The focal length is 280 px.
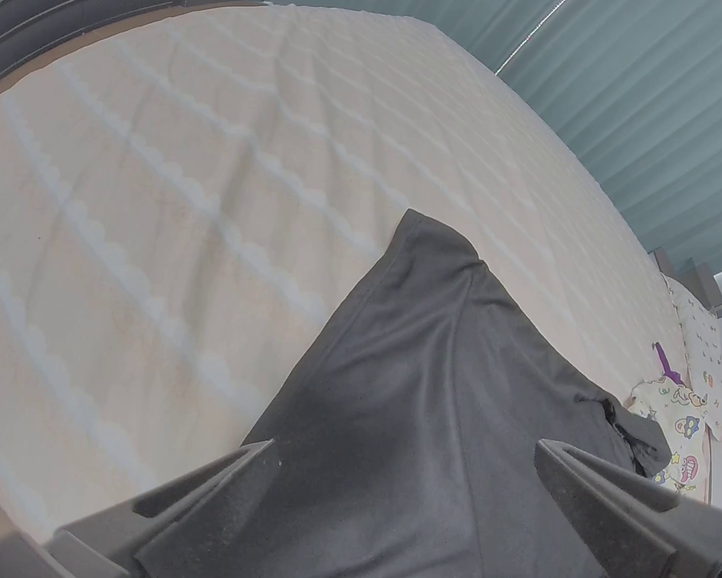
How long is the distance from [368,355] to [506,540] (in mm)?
206

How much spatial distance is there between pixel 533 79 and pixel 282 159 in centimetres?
142.4

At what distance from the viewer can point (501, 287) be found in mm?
279

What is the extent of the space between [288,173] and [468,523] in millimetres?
326

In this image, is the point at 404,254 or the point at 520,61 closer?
the point at 404,254

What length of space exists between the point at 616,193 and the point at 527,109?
789 mm

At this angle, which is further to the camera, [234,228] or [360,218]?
[360,218]

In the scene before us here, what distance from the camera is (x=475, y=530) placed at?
0.160 meters

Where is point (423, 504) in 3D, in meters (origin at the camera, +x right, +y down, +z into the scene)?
(0.040, 0.152, 0.161)

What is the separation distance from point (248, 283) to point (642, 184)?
1747 millimetres

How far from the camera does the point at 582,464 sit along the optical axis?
0.181 ft

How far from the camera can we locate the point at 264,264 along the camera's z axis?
7.92 inches

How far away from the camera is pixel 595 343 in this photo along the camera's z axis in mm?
342

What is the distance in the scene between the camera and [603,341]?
357 mm

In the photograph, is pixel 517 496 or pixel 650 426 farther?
pixel 650 426

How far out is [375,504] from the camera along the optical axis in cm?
15.2

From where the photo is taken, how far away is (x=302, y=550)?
127 millimetres

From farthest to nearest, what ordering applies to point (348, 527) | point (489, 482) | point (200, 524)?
point (489, 482) → point (348, 527) → point (200, 524)

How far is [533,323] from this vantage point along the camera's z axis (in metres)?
0.280

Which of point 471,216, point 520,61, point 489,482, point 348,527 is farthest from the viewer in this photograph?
point 520,61

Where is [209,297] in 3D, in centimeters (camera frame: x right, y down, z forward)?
(-10.0, 0.4, 17.7)

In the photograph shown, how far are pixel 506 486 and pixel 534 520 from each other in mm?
58

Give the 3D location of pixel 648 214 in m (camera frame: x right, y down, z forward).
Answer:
(1.508, -0.443, 1.006)
